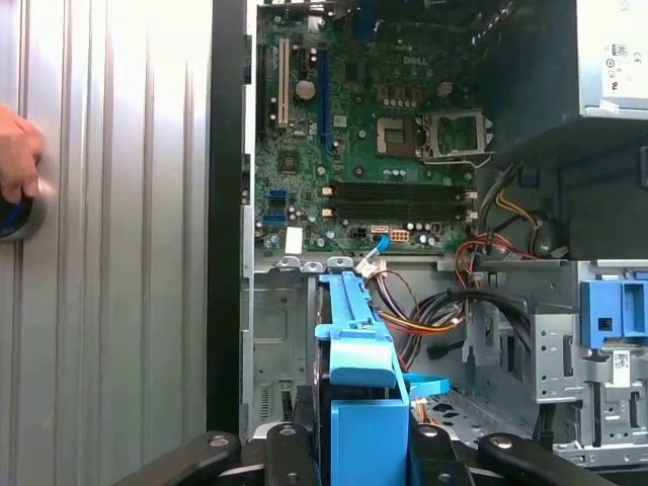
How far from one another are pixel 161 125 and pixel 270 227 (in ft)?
0.509

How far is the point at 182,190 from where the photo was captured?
407 millimetres

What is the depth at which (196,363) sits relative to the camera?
40.3cm

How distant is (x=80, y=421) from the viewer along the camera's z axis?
1.268 feet

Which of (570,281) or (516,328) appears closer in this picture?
(570,281)

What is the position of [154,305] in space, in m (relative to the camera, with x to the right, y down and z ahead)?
(-0.170, 0.057, 0.400)

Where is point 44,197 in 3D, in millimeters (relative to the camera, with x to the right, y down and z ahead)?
(-275, -50, 389)

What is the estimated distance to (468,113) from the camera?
410mm

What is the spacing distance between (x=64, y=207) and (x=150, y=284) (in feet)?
0.371

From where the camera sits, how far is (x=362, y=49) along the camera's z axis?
0.417 meters

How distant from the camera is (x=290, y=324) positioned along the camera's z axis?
1.348 ft

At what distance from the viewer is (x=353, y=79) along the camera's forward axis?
41.4 centimetres

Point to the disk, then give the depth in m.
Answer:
[359, 375], 0.111 m

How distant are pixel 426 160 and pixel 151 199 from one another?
285 millimetres

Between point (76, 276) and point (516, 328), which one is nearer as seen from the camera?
point (516, 328)

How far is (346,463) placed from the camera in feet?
0.359

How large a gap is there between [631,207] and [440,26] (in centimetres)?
24.5

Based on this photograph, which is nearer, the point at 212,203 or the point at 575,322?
the point at 212,203
